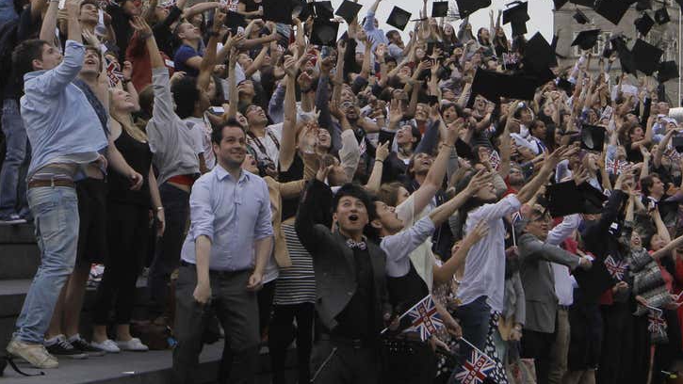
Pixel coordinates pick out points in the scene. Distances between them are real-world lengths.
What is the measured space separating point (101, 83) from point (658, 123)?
36.4 feet

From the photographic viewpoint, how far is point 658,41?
16.3 meters

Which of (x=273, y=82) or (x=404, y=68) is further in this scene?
(x=404, y=68)

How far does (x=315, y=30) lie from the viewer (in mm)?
12496

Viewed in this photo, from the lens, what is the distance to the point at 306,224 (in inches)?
285

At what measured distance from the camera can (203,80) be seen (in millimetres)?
9180

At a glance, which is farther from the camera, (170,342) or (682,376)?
(682,376)

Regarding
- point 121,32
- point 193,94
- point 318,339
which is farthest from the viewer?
point 121,32

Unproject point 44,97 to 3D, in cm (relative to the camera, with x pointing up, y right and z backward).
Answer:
(50, -156, -750)

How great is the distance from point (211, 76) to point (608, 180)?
4513mm

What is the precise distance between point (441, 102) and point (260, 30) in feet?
5.56

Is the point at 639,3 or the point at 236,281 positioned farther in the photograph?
the point at 639,3

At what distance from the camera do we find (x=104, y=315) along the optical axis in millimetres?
8310

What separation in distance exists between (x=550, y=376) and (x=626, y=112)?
22.0 feet

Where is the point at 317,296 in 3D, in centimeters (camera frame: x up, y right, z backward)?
(-53, -12, -718)

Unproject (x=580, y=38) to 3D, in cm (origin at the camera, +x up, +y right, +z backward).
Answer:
(147, 229, -1343)

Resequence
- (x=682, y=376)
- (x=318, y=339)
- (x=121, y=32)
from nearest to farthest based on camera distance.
1. (x=318, y=339)
2. (x=121, y=32)
3. (x=682, y=376)

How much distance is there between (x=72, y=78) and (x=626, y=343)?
18.8 ft

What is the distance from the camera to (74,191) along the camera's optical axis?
7.50m

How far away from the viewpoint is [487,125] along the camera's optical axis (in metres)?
12.4

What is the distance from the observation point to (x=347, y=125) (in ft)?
35.9

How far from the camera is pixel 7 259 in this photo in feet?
29.6

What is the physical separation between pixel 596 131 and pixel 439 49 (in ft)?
22.6
